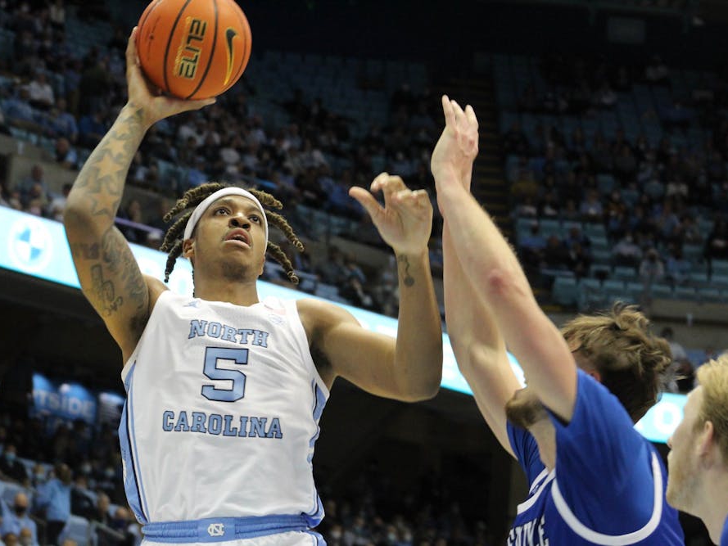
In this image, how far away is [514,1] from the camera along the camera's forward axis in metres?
20.8

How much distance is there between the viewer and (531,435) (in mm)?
2882

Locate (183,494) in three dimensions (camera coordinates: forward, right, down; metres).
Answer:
(2.94, -0.48, 0.59)

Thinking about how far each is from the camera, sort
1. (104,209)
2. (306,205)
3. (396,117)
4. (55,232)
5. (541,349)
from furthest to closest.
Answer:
1. (396,117)
2. (306,205)
3. (55,232)
4. (104,209)
5. (541,349)

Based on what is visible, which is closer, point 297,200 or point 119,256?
point 119,256

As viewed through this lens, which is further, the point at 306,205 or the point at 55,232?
the point at 306,205

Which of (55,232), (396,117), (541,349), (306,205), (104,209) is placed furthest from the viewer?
(396,117)

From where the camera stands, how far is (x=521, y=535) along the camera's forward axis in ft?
8.65

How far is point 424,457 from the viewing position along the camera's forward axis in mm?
15791

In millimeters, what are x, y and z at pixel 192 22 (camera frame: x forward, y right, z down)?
(3505, -543, -791)

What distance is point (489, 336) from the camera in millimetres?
3190

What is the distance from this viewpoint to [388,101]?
19.6 meters

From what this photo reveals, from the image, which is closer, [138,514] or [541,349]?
[541,349]

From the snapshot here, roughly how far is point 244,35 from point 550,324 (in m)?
1.90

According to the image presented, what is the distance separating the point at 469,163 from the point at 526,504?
2.84 ft

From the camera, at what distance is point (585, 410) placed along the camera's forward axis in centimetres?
221

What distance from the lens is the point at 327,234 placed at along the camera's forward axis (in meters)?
12.6

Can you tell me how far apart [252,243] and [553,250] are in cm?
1192

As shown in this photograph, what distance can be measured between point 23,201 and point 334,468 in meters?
6.92

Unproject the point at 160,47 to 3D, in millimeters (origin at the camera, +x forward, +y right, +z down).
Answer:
(3360, -615, -682)

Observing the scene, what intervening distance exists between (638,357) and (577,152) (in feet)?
52.8

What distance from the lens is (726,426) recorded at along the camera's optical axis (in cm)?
216

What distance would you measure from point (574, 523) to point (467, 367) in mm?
883
